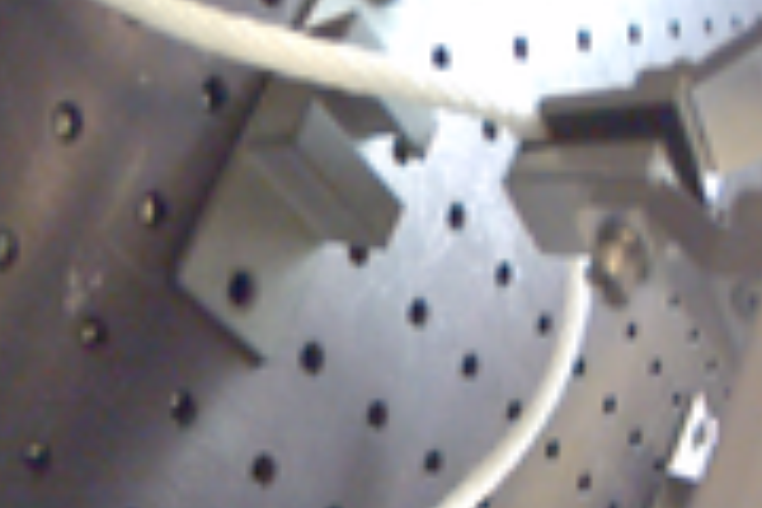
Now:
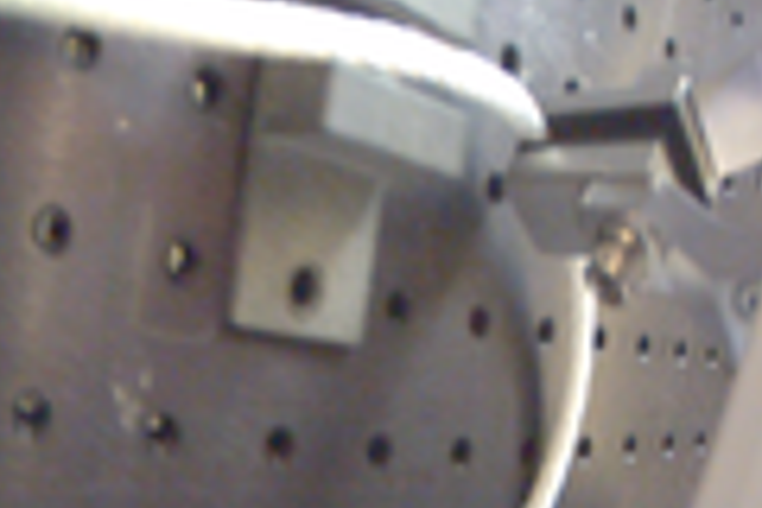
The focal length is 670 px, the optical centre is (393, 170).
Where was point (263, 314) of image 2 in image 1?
[202, 287]
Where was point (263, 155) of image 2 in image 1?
[239, 166]
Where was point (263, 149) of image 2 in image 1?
[240, 162]
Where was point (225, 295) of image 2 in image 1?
[178, 257]
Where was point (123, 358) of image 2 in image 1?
[86, 254]
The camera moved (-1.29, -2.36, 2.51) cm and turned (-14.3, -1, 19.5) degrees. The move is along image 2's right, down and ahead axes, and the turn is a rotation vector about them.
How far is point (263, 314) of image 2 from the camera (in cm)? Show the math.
Same point in image 1: (202, 287)
Lens distortion: too large to triangulate
Depth ≈ 12.2 cm
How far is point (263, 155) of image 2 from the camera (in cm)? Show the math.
Same point in image 1: (239, 166)
Lens distortion: small
Corrected for the turn = (239, 166) rotated by (14.3, 1, -19.5) degrees = (227, 50)
Shift in y = 50 - 155 = -105 px
Pixels from centre = 50 - 170 = -120 px
Depth = (focal length * move down - pixels from centre * move ahead) / shift = (670 * (-2.36) - (-120) * 2.51) / (-105) = (-1581.2 - (-301.2)) / (-105) = -1280 / (-105) = 12.2 cm
